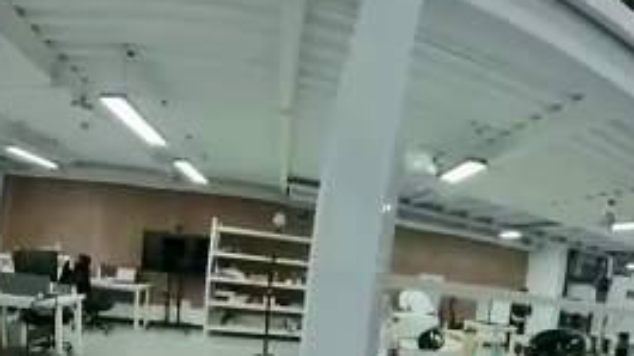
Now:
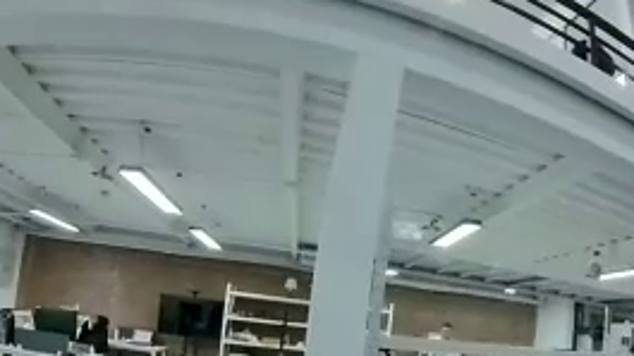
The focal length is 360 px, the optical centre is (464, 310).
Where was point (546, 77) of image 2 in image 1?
[573, 9]
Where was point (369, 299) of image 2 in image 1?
[380, 243]
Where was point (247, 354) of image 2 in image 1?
[234, 291]
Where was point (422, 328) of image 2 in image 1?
[414, 268]
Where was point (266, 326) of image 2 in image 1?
[254, 262]
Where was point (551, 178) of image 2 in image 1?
[564, 119]
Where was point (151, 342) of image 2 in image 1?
[135, 280]
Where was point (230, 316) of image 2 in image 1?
[216, 252]
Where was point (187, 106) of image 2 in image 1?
[175, 26]
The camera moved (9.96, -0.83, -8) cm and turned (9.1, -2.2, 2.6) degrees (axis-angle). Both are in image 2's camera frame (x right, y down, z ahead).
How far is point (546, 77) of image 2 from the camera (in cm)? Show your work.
Match in image 1: (573, 9)
Lens distortion: too large to triangulate
Estimated depth ≈ 166.4 cm
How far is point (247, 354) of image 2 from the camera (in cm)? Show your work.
Match in image 1: (234, 291)
Lens distortion: too large to triangulate
Estimated depth ≈ 538.2 cm
